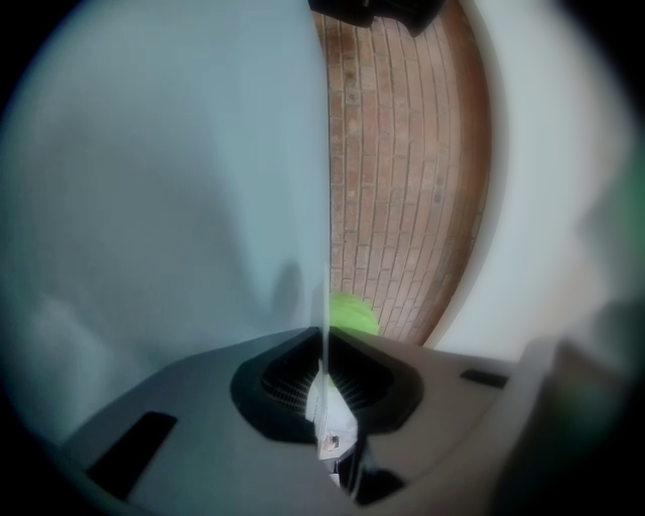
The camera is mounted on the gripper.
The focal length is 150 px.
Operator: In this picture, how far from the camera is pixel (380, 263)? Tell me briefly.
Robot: 66 centimetres or so.
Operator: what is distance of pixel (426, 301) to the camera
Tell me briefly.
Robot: 72 centimetres from the camera.
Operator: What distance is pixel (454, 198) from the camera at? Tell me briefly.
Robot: The depth is 48 centimetres.
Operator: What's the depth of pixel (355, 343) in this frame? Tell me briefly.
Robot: Approximately 8 centimetres.
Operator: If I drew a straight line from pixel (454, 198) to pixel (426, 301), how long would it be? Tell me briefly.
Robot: Roughly 55 centimetres.
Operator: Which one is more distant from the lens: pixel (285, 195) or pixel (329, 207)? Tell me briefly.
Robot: Pixel (329, 207) is the farther one.
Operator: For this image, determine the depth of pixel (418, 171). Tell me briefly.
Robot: Around 47 centimetres.
